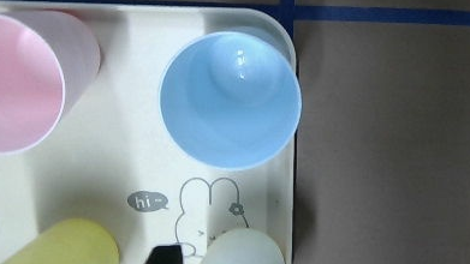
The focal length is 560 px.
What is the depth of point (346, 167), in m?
0.363
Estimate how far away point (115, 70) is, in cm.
34.2
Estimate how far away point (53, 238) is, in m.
0.343
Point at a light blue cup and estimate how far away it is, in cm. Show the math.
Position in the image: (231, 96)
Endpoints: (180, 51), (280, 150)
Apparent span = √((280 − 180)² + (150 − 51)²) = 141 px
True span ≈ 8.2 cm
Distance from the camera = focal length × true span ÷ apparent span = 560 × 8.2 ÷ 141 = 32.6 cm
